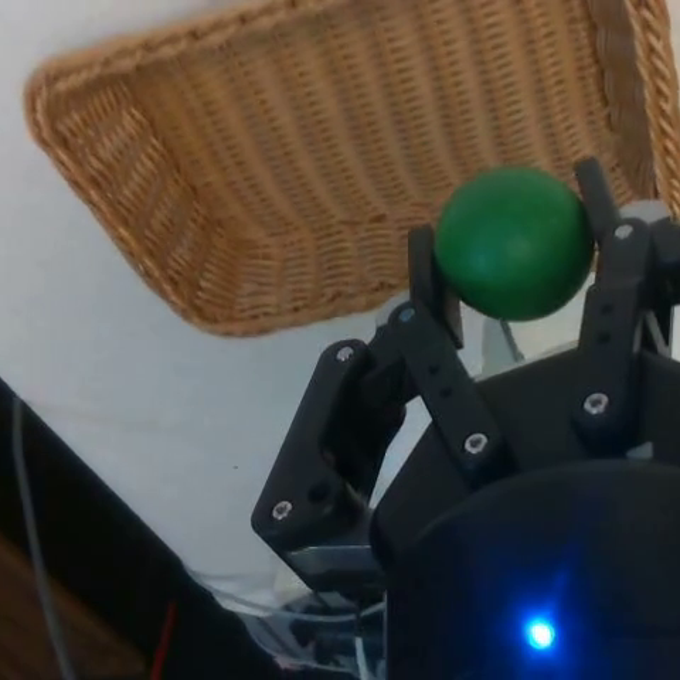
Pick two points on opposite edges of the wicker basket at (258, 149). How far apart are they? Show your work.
Real size ≈ 29.3 cm
Edges: (92, 207), (674, 72)
Size in the image = √((674 − 92)² + (207 − 72)²) = 597 px
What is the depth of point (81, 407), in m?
0.676
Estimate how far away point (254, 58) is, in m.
0.440
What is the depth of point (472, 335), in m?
0.588
